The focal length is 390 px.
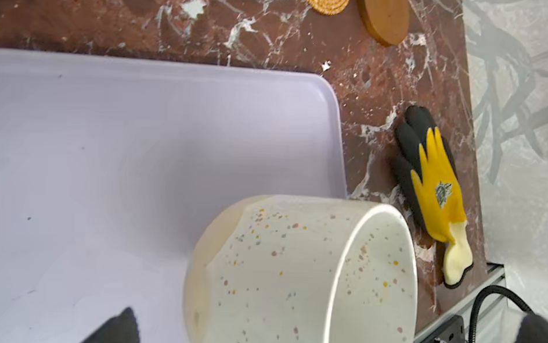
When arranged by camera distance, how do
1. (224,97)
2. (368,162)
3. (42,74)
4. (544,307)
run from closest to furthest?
(42,74), (224,97), (368,162), (544,307)

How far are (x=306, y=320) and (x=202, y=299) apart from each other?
59mm

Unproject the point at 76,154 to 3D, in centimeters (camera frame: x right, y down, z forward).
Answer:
(-11.7, -1.2, 25.6)

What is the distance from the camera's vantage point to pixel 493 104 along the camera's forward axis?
28.03 inches

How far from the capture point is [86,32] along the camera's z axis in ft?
0.853

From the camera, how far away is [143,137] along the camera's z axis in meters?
0.281

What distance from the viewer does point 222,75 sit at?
1.047 ft

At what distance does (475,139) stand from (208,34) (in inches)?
24.76

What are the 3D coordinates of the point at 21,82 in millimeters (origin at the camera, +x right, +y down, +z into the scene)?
(-140, -49, 236)

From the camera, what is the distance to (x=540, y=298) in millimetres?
689

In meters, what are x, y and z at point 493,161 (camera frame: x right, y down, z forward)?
(0.431, -0.018, 0.723)

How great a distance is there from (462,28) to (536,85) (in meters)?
0.166

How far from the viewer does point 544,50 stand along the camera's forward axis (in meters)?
0.635

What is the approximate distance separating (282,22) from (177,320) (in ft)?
0.824

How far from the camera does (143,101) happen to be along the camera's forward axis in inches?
11.04

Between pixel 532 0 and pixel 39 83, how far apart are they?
2.531 feet

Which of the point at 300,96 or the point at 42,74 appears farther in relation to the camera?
the point at 300,96

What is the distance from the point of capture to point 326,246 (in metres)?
0.161

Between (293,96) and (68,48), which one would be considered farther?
(293,96)

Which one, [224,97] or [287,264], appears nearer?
[287,264]

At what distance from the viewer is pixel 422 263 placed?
0.530 metres

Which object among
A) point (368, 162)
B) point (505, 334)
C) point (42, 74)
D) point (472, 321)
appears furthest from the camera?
point (472, 321)
